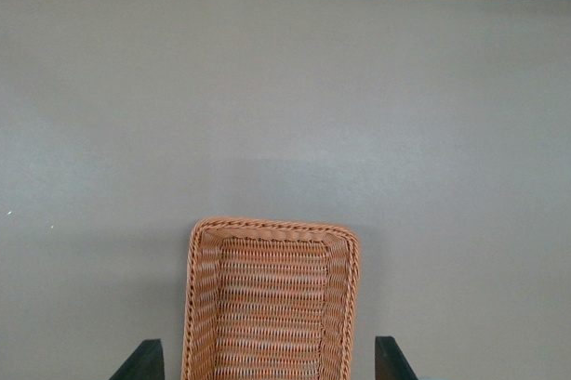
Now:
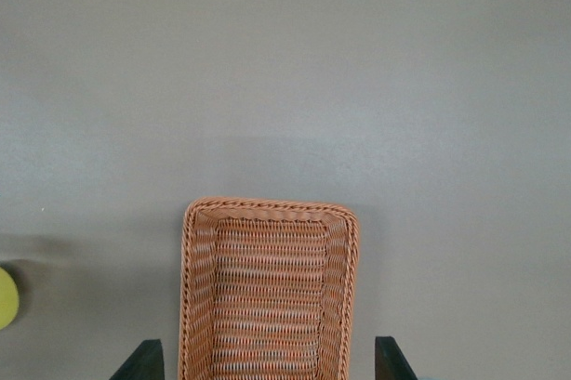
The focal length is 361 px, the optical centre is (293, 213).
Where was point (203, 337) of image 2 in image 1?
[205, 355]
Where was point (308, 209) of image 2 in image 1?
[310, 230]
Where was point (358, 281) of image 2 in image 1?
[359, 301]
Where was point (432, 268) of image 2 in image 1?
[431, 289]
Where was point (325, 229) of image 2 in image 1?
[326, 249]
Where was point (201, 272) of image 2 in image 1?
[205, 290]
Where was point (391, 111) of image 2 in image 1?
[391, 137]
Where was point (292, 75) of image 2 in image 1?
[296, 101]
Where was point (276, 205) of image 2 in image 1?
[280, 226]
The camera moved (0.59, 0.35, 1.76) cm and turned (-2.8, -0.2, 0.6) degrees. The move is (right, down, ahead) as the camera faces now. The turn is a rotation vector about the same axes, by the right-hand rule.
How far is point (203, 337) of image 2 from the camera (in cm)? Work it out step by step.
In image 1: (205, 355)
Lens distortion: small
With the camera's turn undone = (205, 355) rotated by (2.8, 0.2, -0.6) degrees = (209, 336)
Parallax in x = 209 - 203 = 6 px, too small to triangulate
Depth ~ 54.7 cm
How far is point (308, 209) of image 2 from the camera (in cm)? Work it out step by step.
In image 1: (310, 230)
Lens distortion: small
With the camera's turn undone = (310, 230) rotated by (2.8, 0.2, -0.6) degrees = (311, 212)
Parallax in x = 311 - 308 = 3 px, too small to triangulate
Depth ~ 50.7 cm
